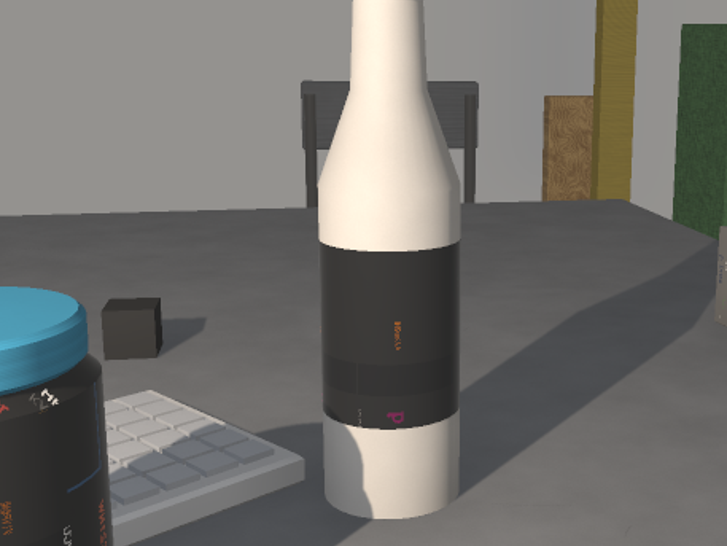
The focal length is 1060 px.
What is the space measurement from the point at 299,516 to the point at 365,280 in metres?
0.11

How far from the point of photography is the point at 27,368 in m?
0.30

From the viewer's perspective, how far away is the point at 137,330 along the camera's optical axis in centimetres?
67.8

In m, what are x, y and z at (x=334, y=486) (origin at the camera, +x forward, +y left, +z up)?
(0.462, 0.012, -0.091)

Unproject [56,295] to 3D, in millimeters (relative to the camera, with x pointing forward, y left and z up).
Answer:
(344, 94, -7)

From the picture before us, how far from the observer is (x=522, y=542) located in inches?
16.78

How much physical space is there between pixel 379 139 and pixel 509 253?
56.7cm

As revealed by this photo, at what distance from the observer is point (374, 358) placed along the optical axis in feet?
1.43

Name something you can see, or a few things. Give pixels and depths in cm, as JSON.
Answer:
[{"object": "bottle", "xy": [390, 265], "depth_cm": 42.7}, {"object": "block", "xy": [132, 328], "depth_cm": 67.8}]

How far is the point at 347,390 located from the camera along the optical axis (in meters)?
0.45

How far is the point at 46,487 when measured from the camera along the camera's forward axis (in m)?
0.31

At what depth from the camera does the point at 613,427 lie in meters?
0.54

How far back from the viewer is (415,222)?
0.42 metres

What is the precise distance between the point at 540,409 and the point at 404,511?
147 millimetres
